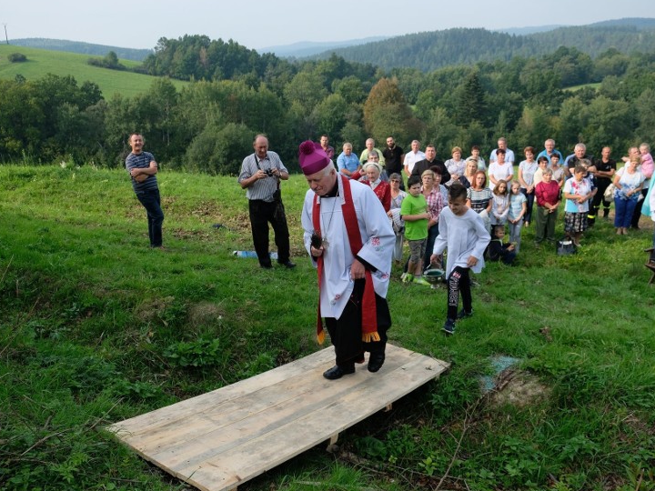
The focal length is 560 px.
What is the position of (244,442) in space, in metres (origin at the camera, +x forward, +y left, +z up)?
(4.10, 0.61, -1.44)

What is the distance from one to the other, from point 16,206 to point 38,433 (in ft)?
29.4

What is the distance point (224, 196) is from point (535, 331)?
30.9 ft

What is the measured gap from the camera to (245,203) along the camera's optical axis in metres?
13.9

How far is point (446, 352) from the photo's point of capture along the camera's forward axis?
19.9ft

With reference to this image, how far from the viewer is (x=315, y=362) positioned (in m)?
5.58

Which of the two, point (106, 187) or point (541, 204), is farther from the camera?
point (106, 187)

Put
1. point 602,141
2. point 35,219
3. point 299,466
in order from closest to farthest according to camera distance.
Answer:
point 299,466
point 35,219
point 602,141

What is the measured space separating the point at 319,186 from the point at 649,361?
3914 mm

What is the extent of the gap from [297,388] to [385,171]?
28.5 ft

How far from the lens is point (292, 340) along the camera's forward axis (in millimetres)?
6384

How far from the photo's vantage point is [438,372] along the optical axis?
17.9ft

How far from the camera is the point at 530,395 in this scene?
549 cm

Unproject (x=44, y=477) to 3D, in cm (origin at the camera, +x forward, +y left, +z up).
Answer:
(346, 177, -145)

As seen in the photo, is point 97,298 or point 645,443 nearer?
point 645,443

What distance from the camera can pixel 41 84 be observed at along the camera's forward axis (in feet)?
157

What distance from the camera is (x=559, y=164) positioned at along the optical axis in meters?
12.4

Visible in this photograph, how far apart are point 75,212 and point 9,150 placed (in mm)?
37347

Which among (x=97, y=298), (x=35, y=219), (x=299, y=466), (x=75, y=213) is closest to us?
(x=299, y=466)

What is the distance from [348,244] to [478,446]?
7.12ft

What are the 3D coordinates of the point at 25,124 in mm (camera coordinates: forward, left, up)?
(44803, 24427, 9807)

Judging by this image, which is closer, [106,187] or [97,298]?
[97,298]

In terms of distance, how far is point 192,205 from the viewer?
537 inches
